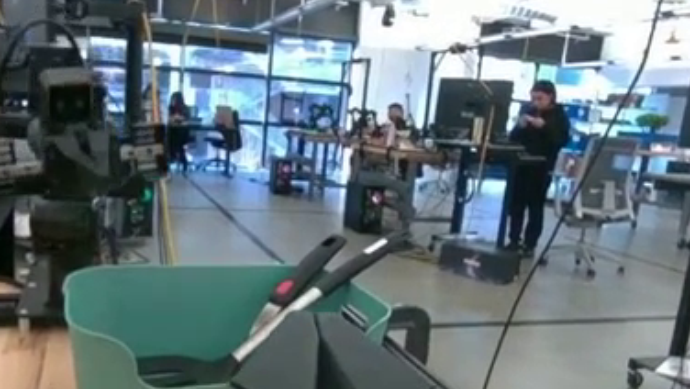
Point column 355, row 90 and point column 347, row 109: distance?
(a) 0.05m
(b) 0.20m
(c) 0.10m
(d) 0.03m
(b)
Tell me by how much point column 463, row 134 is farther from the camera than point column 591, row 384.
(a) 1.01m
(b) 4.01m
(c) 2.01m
(c)
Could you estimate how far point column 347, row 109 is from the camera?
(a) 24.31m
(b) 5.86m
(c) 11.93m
(b)
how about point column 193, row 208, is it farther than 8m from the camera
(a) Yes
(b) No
(b)
